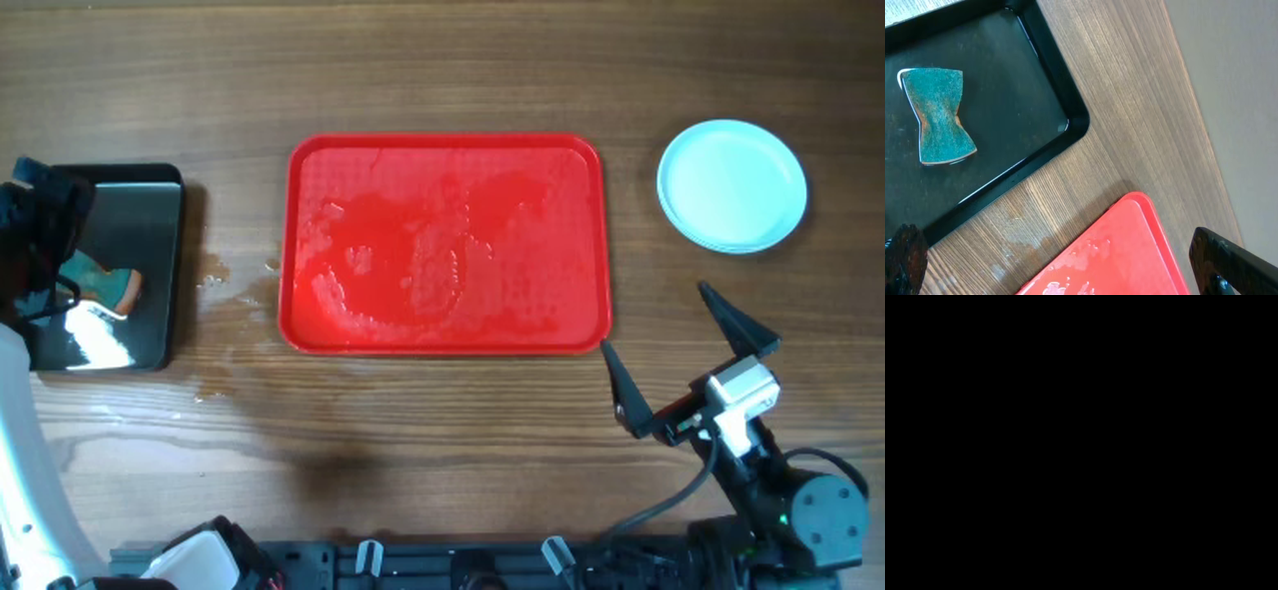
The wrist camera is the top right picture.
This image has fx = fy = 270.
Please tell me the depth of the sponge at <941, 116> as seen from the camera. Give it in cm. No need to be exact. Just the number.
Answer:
24
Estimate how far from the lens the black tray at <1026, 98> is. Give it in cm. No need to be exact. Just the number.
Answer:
33
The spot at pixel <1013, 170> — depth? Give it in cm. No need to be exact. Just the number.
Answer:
32
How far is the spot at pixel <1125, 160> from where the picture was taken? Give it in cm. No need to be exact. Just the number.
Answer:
43
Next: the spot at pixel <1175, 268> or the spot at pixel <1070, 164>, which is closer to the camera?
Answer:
spot at pixel <1070, 164>
